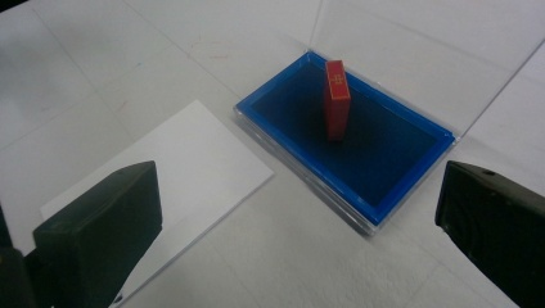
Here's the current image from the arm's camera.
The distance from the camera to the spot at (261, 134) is 20.9 centimetres.
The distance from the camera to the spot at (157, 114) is 24.6 centimetres.
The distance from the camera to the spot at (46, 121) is 25.9 centimetres.
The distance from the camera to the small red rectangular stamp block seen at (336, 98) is 15.5 centimetres.
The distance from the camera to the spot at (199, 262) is 17.5 centimetres.
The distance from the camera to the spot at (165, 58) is 28.4 centimetres.
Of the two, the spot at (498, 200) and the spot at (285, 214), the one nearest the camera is the spot at (498, 200).
